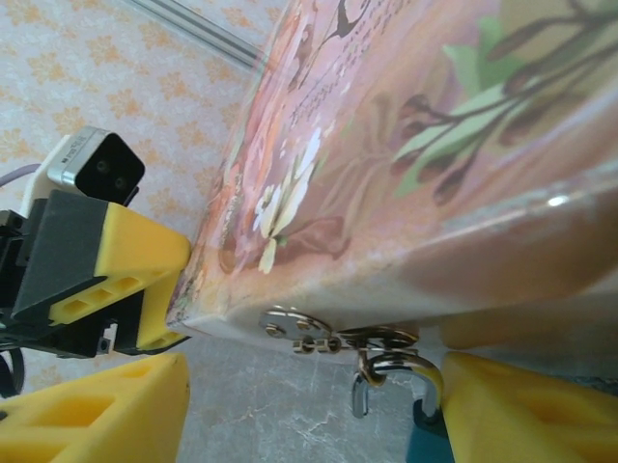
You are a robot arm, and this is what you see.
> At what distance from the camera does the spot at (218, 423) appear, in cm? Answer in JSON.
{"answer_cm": 31.0}
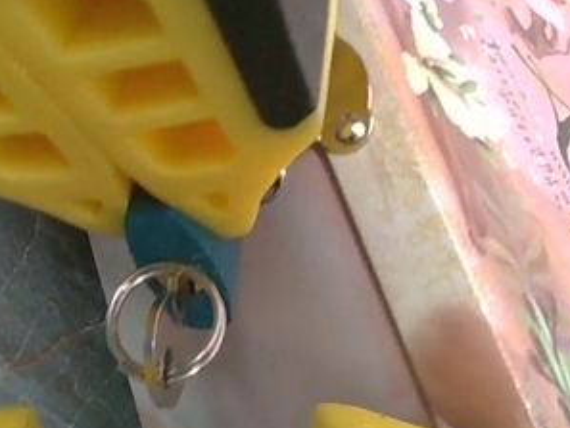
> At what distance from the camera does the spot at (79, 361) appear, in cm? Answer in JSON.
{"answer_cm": 18.2}
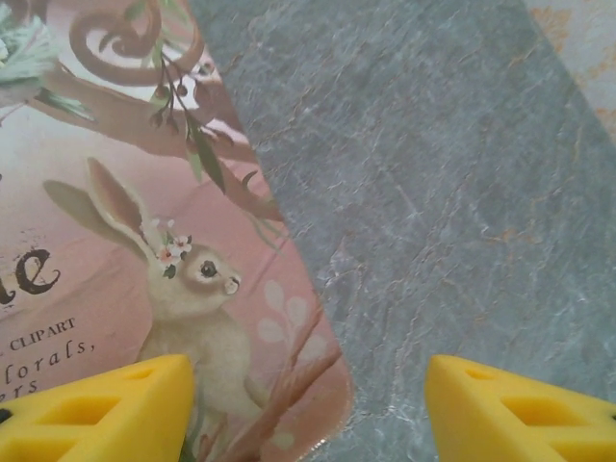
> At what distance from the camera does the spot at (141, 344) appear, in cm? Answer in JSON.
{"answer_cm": 9.4}
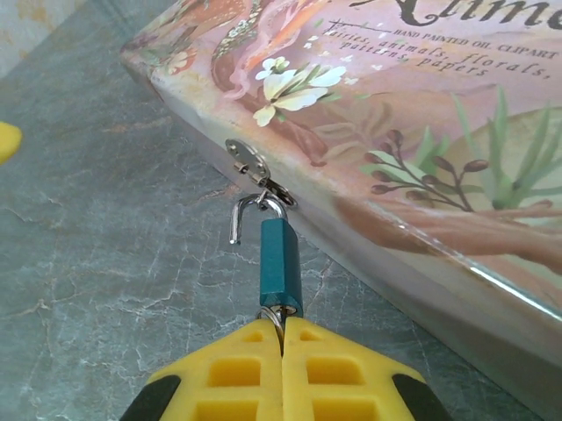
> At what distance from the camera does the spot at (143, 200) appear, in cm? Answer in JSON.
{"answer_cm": 24.5}
